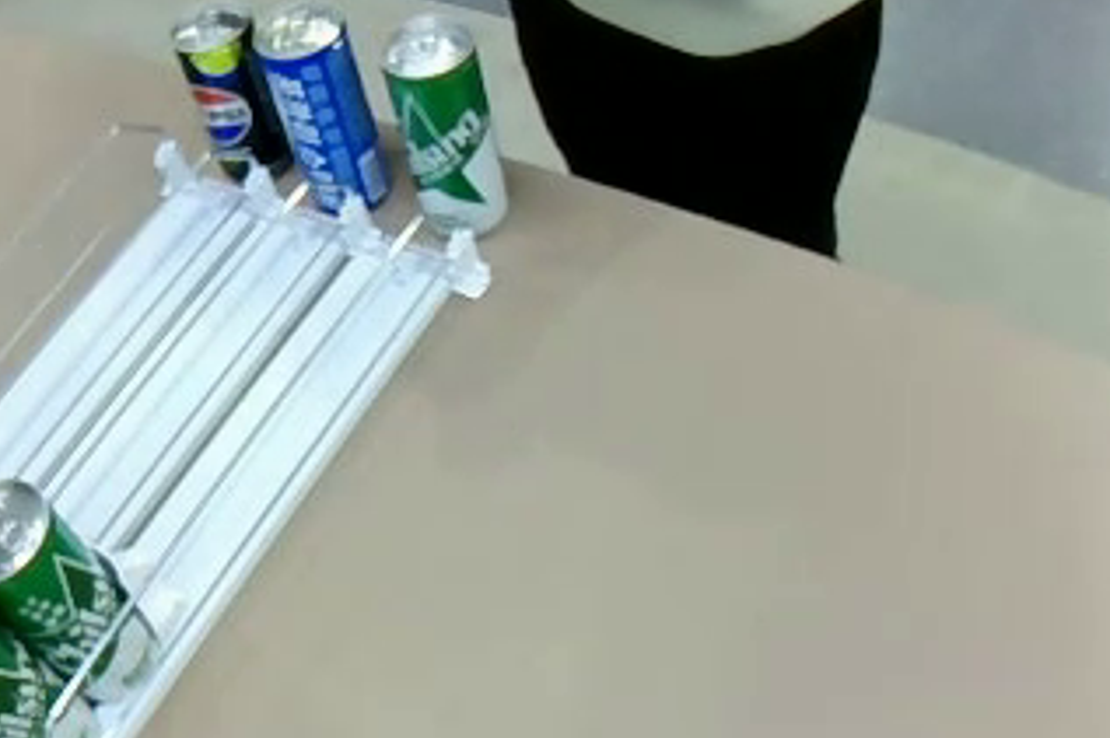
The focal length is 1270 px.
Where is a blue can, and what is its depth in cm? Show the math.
Location: (306, 50)
Opposite edges: (282, 121), (366, 96)
Span in pixels = sqrt((366 - 282)^2 + (121 - 96)^2) = 88 px
Physical span ≈ 5.0 cm
Distance = focal length * physical span / span in pixels = 1270 * 5.0 / 88 = 72.2 cm
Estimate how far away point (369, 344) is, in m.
0.704
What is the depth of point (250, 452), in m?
0.682
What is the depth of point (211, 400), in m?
0.706
